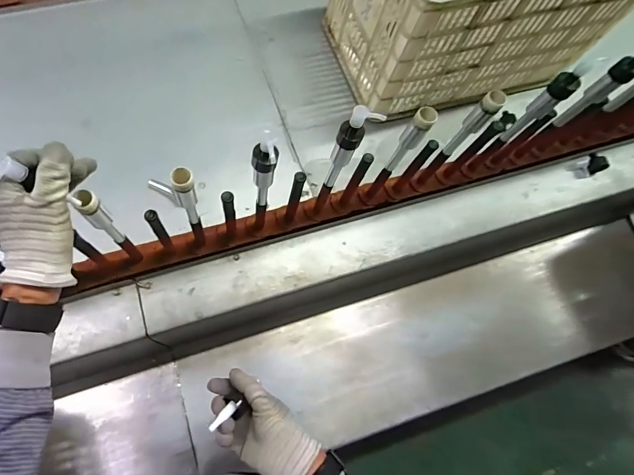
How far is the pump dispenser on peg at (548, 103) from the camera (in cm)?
52.2
